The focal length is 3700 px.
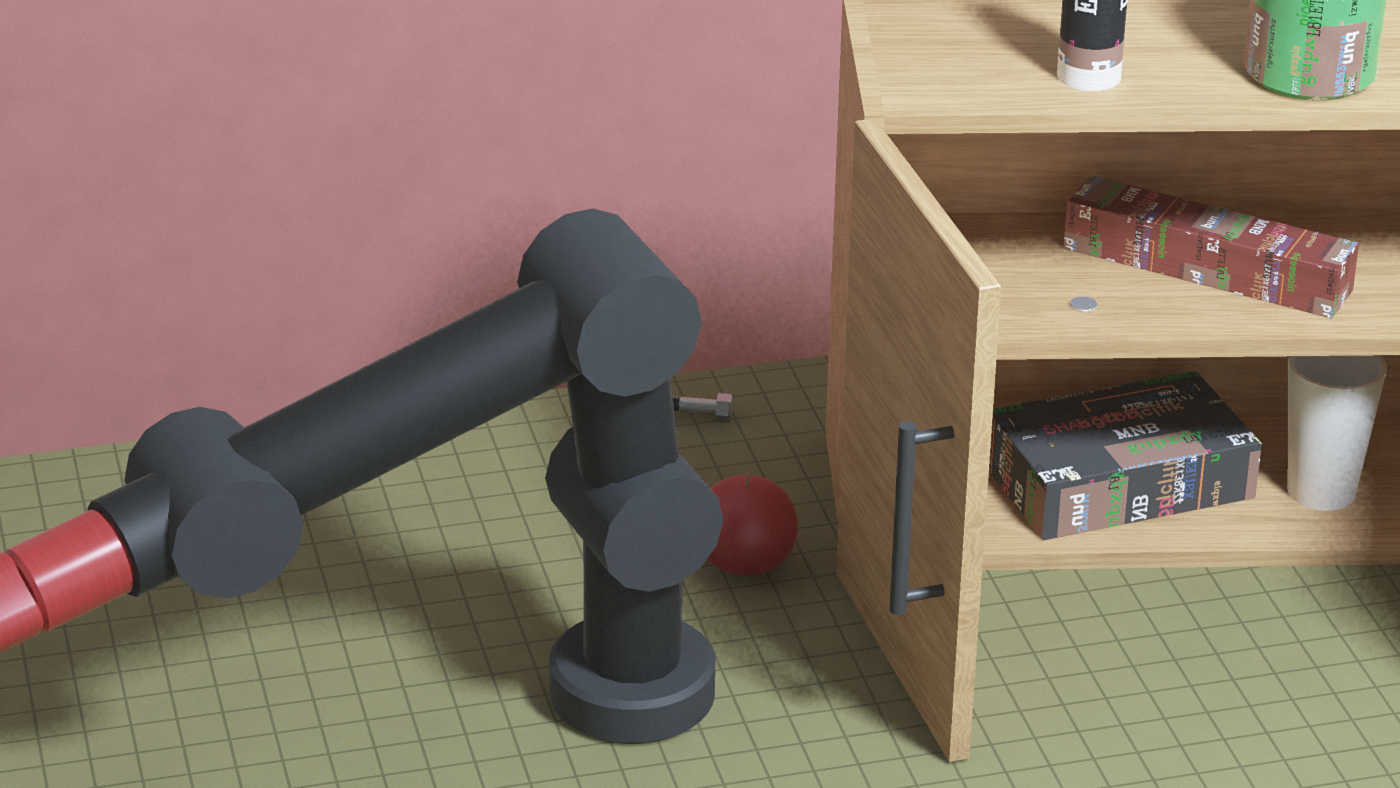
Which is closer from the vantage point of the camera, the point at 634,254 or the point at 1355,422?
the point at 634,254

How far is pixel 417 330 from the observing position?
10.382 ft

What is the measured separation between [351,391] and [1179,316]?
0.61 m

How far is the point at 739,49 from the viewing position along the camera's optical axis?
3101 millimetres

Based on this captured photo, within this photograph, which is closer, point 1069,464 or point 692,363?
point 1069,464

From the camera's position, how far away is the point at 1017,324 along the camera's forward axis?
2528mm

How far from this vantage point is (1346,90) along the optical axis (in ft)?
7.98

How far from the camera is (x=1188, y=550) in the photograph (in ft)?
8.56

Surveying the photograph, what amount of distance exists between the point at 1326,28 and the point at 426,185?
0.94 metres

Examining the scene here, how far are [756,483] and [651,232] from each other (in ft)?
2.08

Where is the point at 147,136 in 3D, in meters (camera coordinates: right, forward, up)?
(-0.448, 3.003, 0.209)

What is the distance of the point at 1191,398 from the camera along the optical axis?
2688mm

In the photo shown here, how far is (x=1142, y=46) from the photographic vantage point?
8.207 feet

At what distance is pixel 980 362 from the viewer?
7.394 feet

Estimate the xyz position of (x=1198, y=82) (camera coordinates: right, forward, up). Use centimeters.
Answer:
(33.1, 245.8, 20.7)

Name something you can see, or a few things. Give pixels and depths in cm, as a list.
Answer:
- box (1122, 455): 262.2 cm
- coin (1083, 304): 254.8 cm

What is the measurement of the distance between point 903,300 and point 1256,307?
12.41 inches

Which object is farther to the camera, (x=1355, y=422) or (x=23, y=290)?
(x=23, y=290)
